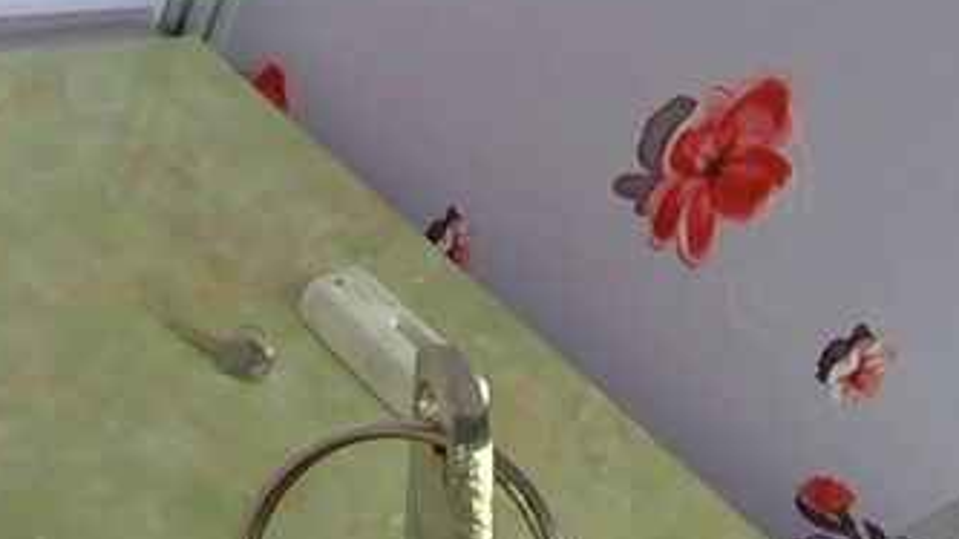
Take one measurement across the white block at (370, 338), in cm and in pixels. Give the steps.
True size: about 4.4 cm
Opposite edges: (344, 365), (403, 306)
Size in pixels = sqrt((403 - 344)^2 + (365 - 306)^2) = 83 px
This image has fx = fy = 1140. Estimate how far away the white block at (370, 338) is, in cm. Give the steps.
Distance = focal length * true size / size in pixels = 1140 * 4.4 / 83 = 60.4 cm
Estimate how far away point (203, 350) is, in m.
0.543
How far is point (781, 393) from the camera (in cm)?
67.3
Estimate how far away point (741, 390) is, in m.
0.685
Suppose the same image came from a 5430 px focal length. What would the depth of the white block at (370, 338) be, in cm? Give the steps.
Distance = focal length * true size / size in pixels = 5430 * 4.4 / 83 = 287.9 cm
